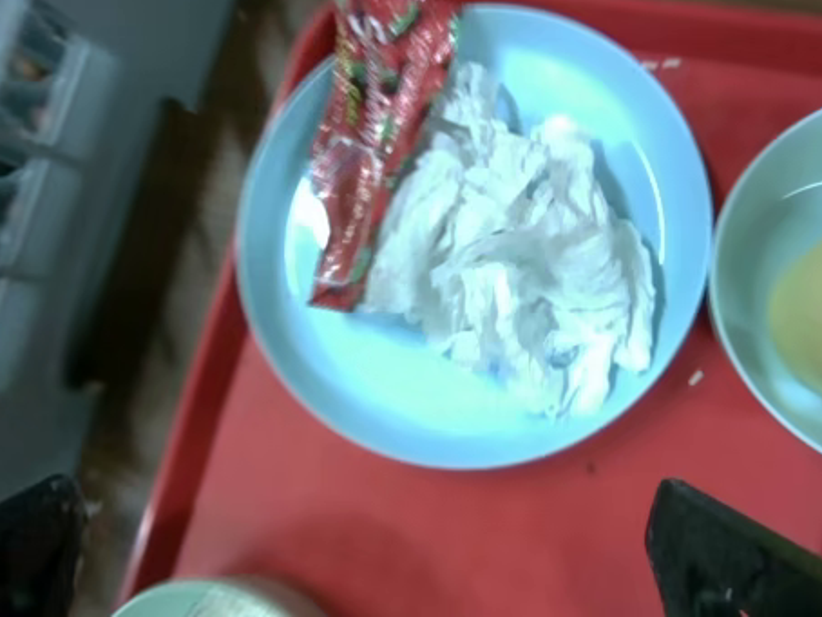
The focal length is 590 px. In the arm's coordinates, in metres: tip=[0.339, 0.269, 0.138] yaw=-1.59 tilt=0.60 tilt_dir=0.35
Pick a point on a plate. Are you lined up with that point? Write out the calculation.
Plate: at (426, 411)
Where the gripper would land, going straight down: (454, 420)
Gap right in the picture ≈ -0.012 m
Gap up in the picture ≈ 0.004 m
Picture right, in the arm's axes = (cos(yaw), sin(yaw)) = (cos(-1.59), sin(-1.59)) = (-0.019, -1.000)
Picture up, in the arm's axes = (-sin(yaw), cos(yaw)) = (1.000, -0.019)
Move = gap right * picture right + gap up * picture up = -0.012 * (-0.019, -1.000) + 0.004 * (1.000, -0.019) = (0.004, 0.012) m
Goal = tip + move = (0.339, 0.269) + (0.004, 0.012) = (0.343, 0.281) m
Distance to move = sqrt(0.004^2 + 0.012^2) = 0.013 m
Lined up (within 0.02 m)? 0.013 < 0.02, so yes
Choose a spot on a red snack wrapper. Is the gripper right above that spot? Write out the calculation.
Red snack wrapper: at (397, 26)
Where the gripper would land, going straight down: (454, 420)
Gap right in the picture ≈ -0.020 m
Gap up in the picture ≈ 0.163 m
Picture right, in the arm's axes = (cos(yaw), sin(yaw)) = (cos(-1.59), sin(-1.59)) = (-0.019, -1.000)
Picture up, in the arm's axes = (-sin(yaw), cos(yaw)) = (1.000, -0.019)
Move = gap right * picture right + gap up * picture up = -0.020 * (-0.019, -1.000) + 0.163 * (1.000, -0.019) = (0.163, 0.017) m
Goal = tip + move = (0.339, 0.269) + (0.163, 0.017) = (0.502, 0.286) m
Distance to move = sqrt(0.163^2 + 0.017^2) = 0.164 m
Lined up (within 0.02 m)? 0.164 >= 0.02, so no
